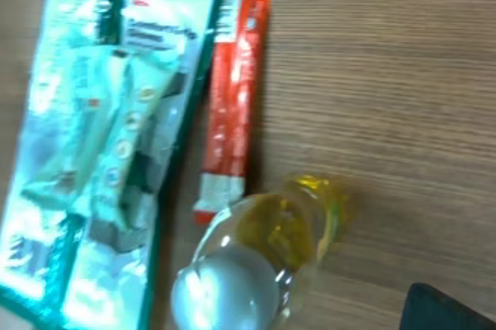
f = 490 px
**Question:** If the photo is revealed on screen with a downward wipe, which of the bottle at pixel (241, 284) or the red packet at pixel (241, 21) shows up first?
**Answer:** The red packet

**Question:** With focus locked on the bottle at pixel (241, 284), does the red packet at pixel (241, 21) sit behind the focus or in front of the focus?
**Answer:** Behind the focus

